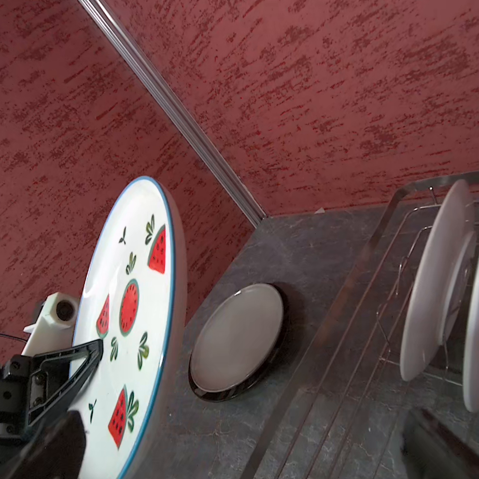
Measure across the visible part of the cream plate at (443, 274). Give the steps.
Physical size ≈ 15.8 cm
Edge pixels: (413, 377), (467, 186)
Size in pixels = √((467 − 413)² + (377 − 186)²) = 198 px
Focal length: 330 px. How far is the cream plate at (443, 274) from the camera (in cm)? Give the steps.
Distance = focal length × physical size ÷ size in pixels = 330 × 15.8 ÷ 198 = 26.3 cm
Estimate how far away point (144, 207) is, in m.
0.259
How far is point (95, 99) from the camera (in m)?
0.719
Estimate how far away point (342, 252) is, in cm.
59.1
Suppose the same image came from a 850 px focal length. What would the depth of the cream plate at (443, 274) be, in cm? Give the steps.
Distance = focal length × physical size ÷ size in pixels = 850 × 15.8 ÷ 198 = 67.8 cm
